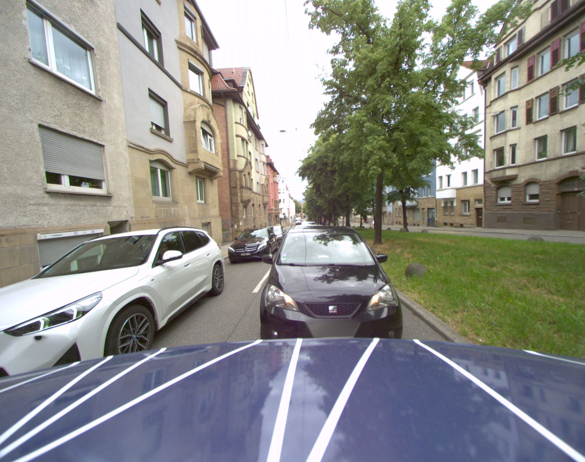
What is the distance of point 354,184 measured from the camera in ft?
39.0

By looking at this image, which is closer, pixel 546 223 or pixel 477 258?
pixel 477 258

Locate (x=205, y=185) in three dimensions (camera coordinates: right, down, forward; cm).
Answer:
(-600, -312, 1573)

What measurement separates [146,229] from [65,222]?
121 inches

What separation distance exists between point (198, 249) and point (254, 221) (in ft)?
79.3

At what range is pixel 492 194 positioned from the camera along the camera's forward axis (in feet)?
70.4

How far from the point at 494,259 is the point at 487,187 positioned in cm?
2150

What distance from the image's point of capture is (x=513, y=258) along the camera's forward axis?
6.56 metres

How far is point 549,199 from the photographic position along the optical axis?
16.4 m

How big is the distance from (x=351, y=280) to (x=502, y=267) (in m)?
5.15

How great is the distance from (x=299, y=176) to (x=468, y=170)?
21.0m

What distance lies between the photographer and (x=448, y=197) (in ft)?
88.4

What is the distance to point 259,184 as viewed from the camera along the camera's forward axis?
33.7 meters

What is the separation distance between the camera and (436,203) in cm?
3103

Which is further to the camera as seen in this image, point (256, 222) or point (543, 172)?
point (256, 222)

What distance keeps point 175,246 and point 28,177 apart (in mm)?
4898

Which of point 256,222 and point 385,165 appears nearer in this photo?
point 385,165

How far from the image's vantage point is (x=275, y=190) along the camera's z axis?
161ft

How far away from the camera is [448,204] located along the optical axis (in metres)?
28.9

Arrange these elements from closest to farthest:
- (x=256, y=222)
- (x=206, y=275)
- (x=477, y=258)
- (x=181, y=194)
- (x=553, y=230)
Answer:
(x=206, y=275)
(x=477, y=258)
(x=181, y=194)
(x=553, y=230)
(x=256, y=222)

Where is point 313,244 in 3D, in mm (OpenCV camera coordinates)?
(338, 206, 3580)

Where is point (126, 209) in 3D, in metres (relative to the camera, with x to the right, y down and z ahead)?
(-6.18, -0.79, 8.65)

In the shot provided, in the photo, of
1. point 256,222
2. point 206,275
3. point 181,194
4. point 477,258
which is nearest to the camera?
point 206,275
